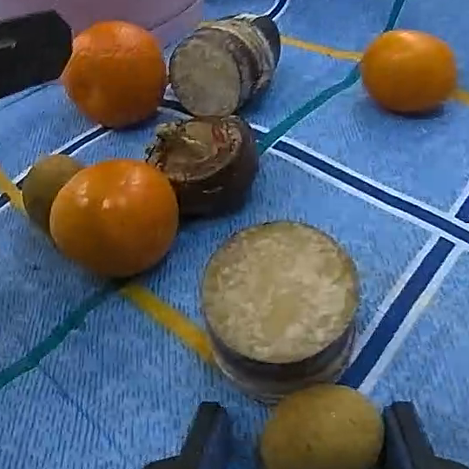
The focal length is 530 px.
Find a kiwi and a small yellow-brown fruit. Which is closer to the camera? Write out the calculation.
Kiwi: pixel (47, 188), depth ~ 16.6 cm
Small yellow-brown fruit: pixel (320, 439), depth ~ 10.7 cm
Compare the depths: 10.7 < 16.6
Closer: small yellow-brown fruit
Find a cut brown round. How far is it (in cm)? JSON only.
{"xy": [280, 303], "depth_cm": 11.6}
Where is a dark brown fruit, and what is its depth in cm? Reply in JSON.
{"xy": [211, 163], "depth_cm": 16.8}
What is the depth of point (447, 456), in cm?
12.1
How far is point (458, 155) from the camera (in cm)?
19.6
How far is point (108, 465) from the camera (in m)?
0.124
